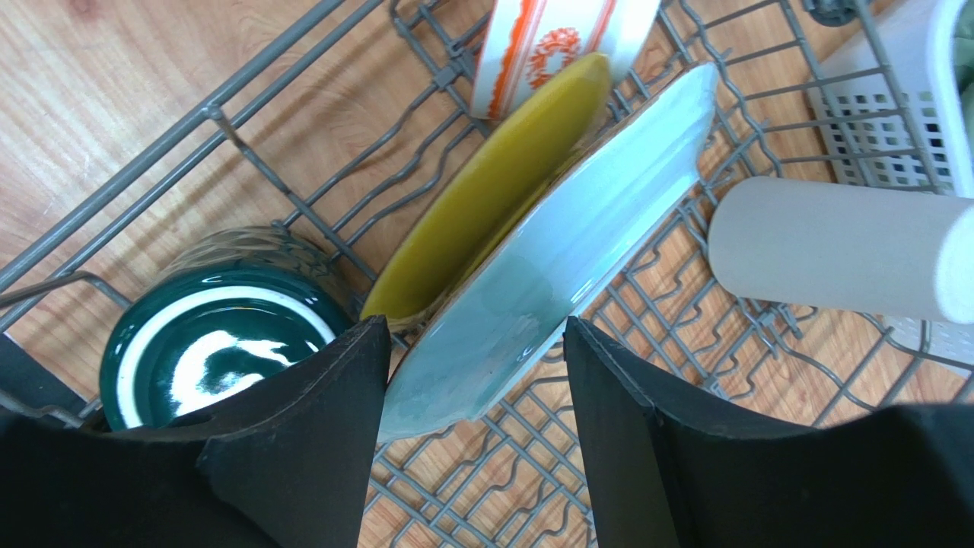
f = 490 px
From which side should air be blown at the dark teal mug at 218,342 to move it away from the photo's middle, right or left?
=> Right
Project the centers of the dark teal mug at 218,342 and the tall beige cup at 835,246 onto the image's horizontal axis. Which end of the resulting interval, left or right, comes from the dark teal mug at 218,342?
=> Left
